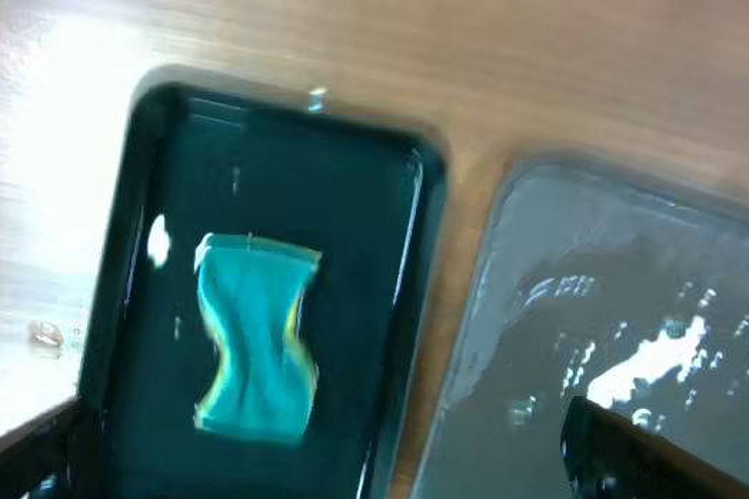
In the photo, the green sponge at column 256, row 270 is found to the left of the gripper.
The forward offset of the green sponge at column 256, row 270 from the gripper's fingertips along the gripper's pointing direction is 0.174 metres.
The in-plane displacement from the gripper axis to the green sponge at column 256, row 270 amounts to 0.047 metres to the left and 0.056 metres down.
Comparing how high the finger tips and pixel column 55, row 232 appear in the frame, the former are lower.
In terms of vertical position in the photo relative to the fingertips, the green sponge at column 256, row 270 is further up.
